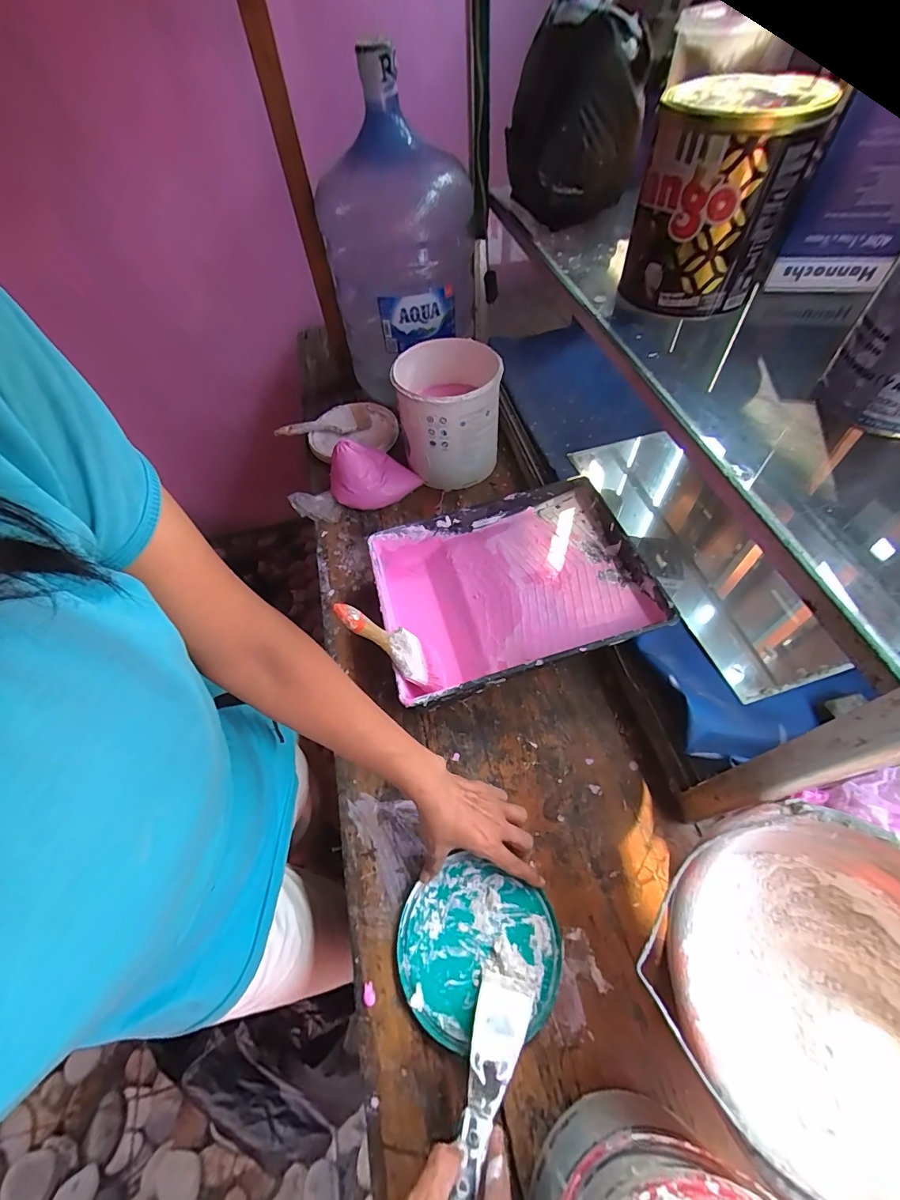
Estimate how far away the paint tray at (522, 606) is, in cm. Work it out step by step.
Edges: (384, 625), (632, 544)
Actual size ~ 37.2 cm
Size in the image = sqrt((632 - 384)**2 + (625 - 544)**2) = 261 px
Focal length ~ 440 px
Depth = focal length * actual size / size in the image = 440 * 37.2 / 261 = 62.7 cm
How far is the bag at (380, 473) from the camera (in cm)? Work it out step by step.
Edges: (329, 480), (422, 480)
Actual size ~ 16.5 cm
Size in the image = 422 - 329 = 93 px
Depth = focal length * actual size / size in the image = 440 * 16.5 / 93 = 78.1 cm
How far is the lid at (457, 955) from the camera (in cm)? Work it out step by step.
Edges: (465, 852), (465, 1057)
Actual size ~ 20.6 cm
Size in the image = 1057 - 852 = 205 px
Depth = focal length * actual size / size in the image = 440 * 20.6 / 205 = 44.2 cm
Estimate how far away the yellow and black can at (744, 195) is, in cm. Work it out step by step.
Edges: (758, 73), (701, 318)
Actual size ~ 25.2 cm
Size in the image = sqrt((758 - 701)**2 + (318 - 73)**2) = 252 px
Depth = focal length * actual size / size in the image = 440 * 25.2 / 252 = 44.0 cm
